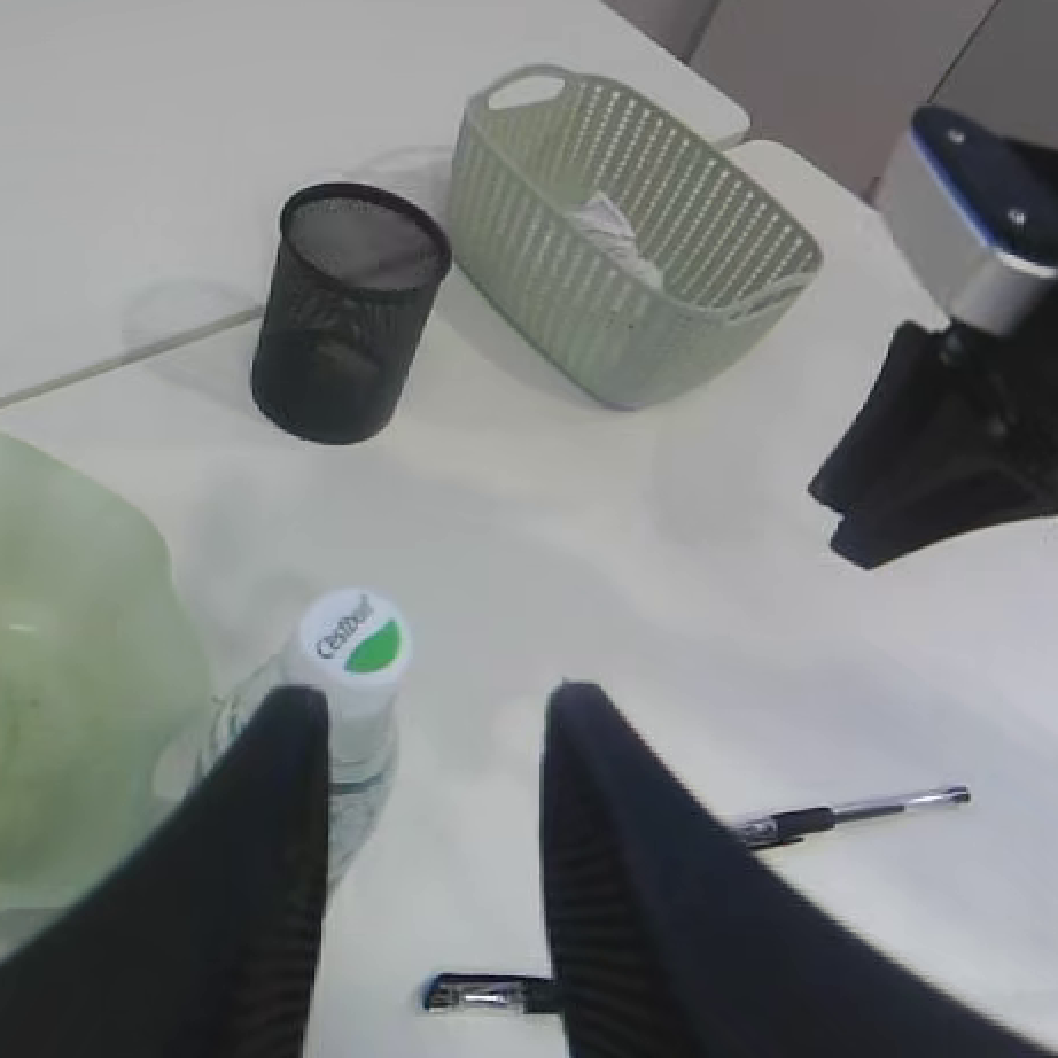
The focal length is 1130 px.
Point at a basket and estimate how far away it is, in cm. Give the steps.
Location: (636, 345)
Opposite edges: (466, 107), (744, 351)
Size in pixels = sqrt((744 - 466)^2 + (351 - 107)^2) = 370 px
Real size: about 21.4 cm
Depth = focal length * real size / size in pixels = 1130 * 21.4 / 370 = 65.4 cm
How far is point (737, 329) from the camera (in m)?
0.622
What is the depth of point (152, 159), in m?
0.701
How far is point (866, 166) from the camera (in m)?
2.004
